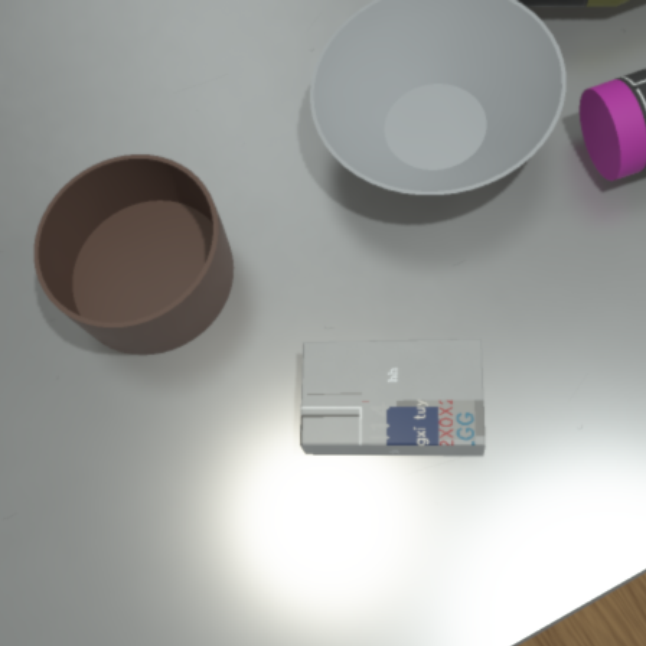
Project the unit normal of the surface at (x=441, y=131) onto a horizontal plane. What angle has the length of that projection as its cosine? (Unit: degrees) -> 90
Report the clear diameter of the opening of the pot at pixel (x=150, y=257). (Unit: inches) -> 4.0
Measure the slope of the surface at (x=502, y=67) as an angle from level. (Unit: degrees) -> 46
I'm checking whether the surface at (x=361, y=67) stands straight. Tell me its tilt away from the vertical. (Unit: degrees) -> 43
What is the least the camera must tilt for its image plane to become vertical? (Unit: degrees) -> 67
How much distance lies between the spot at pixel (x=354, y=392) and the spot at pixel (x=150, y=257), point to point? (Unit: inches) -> 6.2
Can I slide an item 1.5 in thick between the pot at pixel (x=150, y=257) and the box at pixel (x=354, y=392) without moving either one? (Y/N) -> Y
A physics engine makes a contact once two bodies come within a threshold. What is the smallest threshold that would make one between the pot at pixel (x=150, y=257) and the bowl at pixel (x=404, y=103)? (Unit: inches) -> 2.8
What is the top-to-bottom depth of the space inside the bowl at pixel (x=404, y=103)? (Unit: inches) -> 1.6
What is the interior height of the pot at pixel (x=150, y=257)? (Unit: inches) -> 1.8
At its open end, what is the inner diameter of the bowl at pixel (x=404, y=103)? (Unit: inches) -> 5.4
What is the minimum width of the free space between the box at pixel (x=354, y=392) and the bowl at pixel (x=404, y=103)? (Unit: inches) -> 3.1
